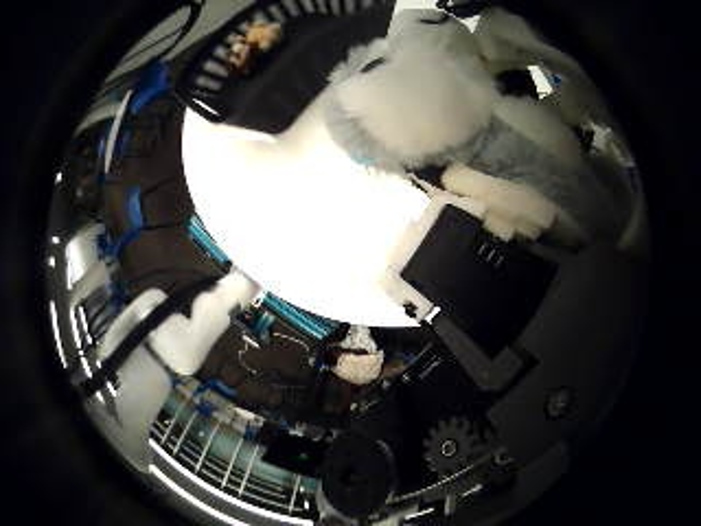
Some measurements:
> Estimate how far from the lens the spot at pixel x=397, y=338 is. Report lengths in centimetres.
130.1 centimeters
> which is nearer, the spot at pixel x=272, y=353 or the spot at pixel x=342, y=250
the spot at pixel x=342, y=250
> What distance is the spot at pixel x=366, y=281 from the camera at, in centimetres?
35.0 centimeters
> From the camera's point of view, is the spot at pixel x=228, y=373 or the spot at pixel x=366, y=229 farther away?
the spot at pixel x=228, y=373
